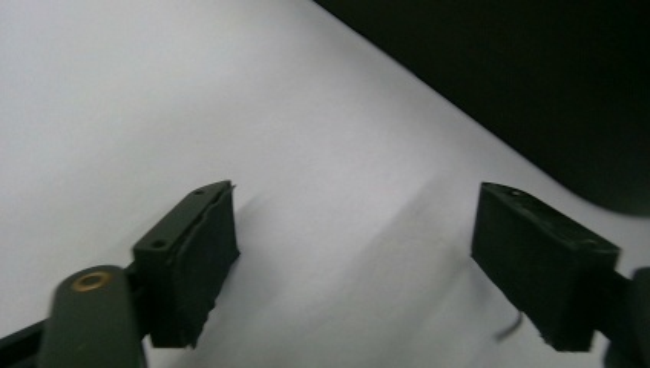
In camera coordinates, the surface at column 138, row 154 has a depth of 118 mm.
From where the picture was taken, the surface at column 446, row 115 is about 133 mm away.
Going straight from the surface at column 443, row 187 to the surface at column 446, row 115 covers 32 mm.
